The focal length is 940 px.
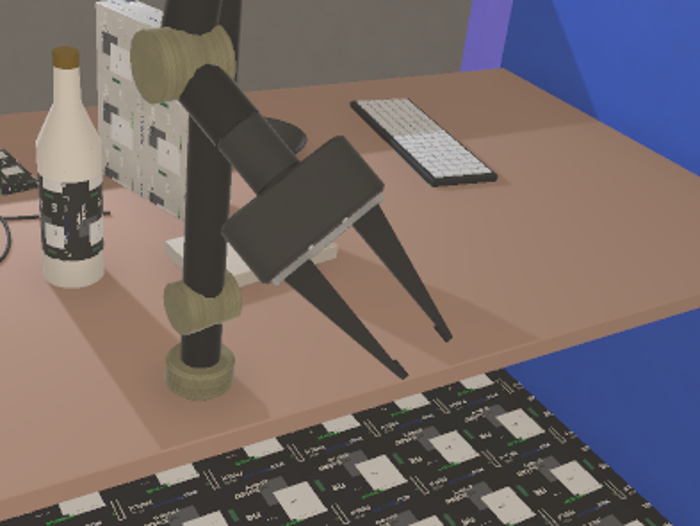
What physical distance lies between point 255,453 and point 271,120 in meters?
0.759

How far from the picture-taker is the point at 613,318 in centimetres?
128.6

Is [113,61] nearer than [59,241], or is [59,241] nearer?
[59,241]

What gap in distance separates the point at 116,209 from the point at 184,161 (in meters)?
0.140

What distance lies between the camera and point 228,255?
1.274m

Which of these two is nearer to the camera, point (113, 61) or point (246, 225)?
point (246, 225)

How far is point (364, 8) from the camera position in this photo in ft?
6.941

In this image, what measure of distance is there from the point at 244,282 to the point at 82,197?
0.237 m

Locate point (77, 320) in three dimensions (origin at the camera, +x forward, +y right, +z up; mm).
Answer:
(1150, -330, -69)

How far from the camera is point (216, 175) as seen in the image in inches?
36.16

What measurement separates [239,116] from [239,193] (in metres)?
0.758

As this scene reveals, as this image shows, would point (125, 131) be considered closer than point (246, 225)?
No

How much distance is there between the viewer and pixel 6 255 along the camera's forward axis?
4.100 ft

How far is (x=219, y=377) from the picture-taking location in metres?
1.036

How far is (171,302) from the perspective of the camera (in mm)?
1007

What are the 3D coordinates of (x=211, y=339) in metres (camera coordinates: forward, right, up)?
(1.023, -0.150, -0.083)

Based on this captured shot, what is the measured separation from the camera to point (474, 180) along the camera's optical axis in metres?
1.606
